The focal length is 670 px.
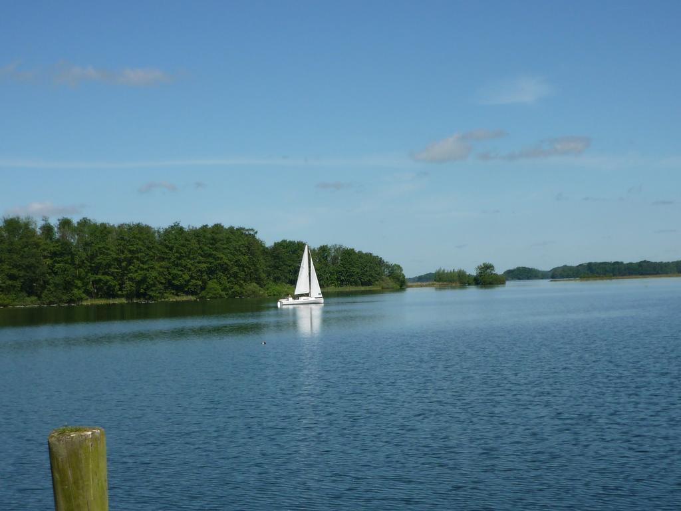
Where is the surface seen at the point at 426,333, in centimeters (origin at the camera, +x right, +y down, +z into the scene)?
(808, 733, 6316)

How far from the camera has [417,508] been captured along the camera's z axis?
16.8 m

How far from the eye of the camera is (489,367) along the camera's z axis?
39094 mm

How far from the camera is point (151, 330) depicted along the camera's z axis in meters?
73.8

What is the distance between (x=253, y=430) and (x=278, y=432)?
102 cm

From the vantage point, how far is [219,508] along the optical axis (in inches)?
683

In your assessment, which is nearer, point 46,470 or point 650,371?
point 46,470

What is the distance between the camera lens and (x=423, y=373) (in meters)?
37.6

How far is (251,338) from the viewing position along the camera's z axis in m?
62.9

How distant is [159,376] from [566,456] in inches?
1029

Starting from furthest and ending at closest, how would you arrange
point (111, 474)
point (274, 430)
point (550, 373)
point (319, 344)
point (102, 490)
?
point (319, 344)
point (550, 373)
point (274, 430)
point (111, 474)
point (102, 490)

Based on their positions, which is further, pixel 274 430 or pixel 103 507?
pixel 274 430

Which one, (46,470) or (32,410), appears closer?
(46,470)

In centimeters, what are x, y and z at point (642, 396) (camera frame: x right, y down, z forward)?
(1297, 605, 2895)

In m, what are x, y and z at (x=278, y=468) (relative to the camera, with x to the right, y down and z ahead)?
(-1.90, 6.49, 20.56)

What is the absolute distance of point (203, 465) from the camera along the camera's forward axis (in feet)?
69.1

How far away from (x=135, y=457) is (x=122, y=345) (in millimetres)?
38495

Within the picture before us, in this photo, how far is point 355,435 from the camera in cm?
2405

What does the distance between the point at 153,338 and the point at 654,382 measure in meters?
46.2

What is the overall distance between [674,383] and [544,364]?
28.9 feet

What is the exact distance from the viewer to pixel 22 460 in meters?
22.0

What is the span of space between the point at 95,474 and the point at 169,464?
14304 mm

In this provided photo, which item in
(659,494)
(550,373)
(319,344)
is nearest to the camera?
(659,494)
